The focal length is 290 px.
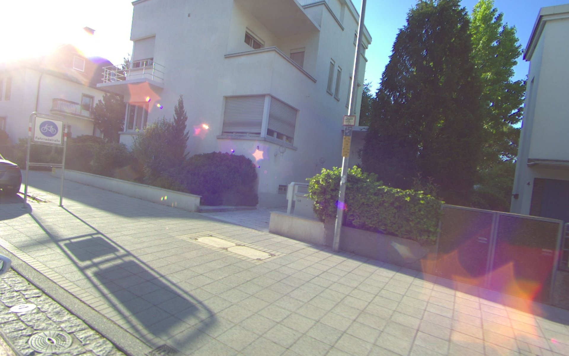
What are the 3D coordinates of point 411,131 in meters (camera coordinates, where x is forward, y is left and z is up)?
(9.50, -4.09, 1.71)

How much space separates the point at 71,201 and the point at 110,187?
278 cm

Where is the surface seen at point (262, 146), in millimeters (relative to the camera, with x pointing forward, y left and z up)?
(11115, 878, 1435)

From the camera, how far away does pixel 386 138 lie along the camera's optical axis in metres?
9.74

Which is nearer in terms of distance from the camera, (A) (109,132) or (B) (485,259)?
(B) (485,259)

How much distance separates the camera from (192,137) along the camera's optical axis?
13215 millimetres

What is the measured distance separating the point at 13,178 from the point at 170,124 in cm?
584

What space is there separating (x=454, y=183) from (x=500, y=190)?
2686 cm

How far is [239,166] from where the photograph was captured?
10.7 metres

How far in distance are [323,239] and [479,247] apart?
2.84m

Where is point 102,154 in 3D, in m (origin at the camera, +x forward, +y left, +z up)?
(13.14, 8.21, 1.37)

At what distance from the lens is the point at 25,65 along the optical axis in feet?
77.4

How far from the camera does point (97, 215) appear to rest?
7036 millimetres

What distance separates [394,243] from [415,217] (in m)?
0.63

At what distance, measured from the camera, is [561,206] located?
988 cm

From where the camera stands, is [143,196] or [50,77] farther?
[50,77]

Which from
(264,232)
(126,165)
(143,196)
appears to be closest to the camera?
(264,232)

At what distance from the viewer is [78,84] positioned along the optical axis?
2747cm

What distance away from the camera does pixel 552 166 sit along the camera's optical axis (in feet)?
30.5

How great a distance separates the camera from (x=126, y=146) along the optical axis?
15.5 metres

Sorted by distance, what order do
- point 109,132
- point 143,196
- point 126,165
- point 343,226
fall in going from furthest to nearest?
1. point 109,132
2. point 126,165
3. point 143,196
4. point 343,226

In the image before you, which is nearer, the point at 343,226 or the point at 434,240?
the point at 434,240

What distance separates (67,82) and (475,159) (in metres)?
32.7
